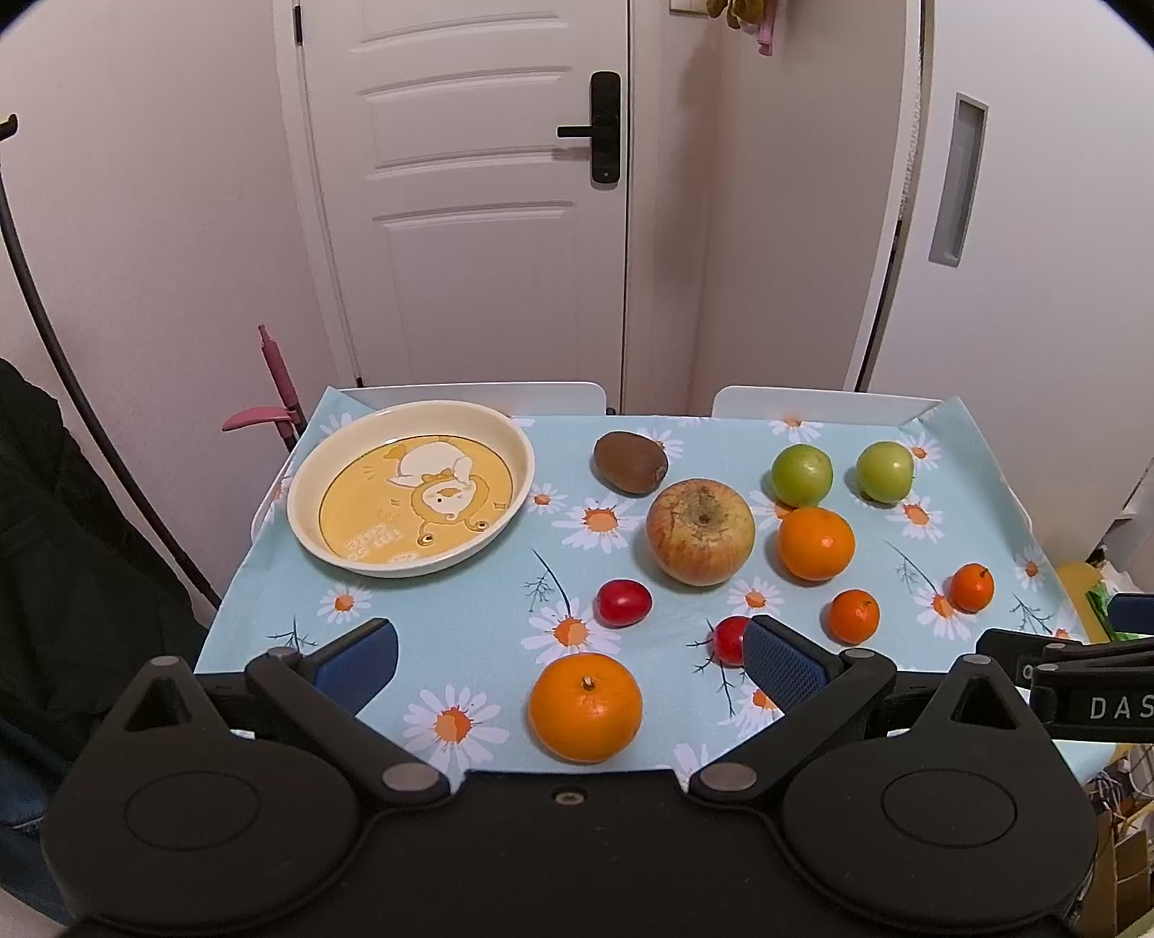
Input: Measure the width of the yellow-brown apple from the image.
[A] 239 millimetres [B] 70 millimetres [C] 130 millimetres [D] 38 millimetres
Output: [B] 70 millimetres
Input: How far apart, point to point, are the tangerine @ (971, 587) and the orange @ (586, 698)?
[A] 670 millimetres [B] 309 millimetres
Output: [B] 309 millimetres
Input: Tell me which of the orange @ (586, 698) and the tangerine @ (971, 587) sits nearer to the lens.
[A] the tangerine [B] the orange
Output: [B] the orange
